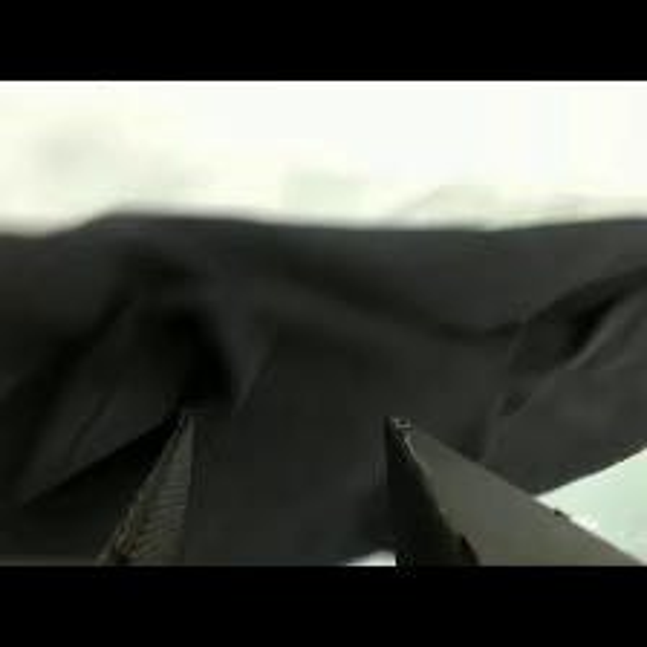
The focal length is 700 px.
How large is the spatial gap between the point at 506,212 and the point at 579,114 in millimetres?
59

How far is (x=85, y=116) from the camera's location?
0.600 ft

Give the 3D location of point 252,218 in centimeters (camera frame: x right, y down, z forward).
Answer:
(-1.6, -3.9, 23.0)

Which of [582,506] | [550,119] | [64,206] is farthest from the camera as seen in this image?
[582,506]

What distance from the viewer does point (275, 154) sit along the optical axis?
0.225 meters

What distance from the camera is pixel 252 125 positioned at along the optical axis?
0.706 feet

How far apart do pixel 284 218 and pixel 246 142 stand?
0.102 ft

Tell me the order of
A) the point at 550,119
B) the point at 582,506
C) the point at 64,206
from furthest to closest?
the point at 582,506 → the point at 550,119 → the point at 64,206

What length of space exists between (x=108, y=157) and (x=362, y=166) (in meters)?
0.096

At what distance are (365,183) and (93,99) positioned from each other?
106 mm

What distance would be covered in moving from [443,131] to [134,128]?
0.425 feet

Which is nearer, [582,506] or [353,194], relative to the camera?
[353,194]

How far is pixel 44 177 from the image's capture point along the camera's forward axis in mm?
183

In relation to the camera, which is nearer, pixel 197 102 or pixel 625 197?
pixel 197 102

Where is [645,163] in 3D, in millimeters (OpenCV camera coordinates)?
(188, -94, 378)

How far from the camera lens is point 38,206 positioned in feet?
0.607

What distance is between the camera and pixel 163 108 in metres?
0.195

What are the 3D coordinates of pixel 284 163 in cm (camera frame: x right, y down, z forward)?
(-0.6, -5.7, 22.9)

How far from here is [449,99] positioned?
265 millimetres

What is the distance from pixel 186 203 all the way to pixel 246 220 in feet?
0.079

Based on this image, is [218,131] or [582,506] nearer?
[218,131]

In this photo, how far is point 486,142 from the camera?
289 millimetres

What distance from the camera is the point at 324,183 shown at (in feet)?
0.796
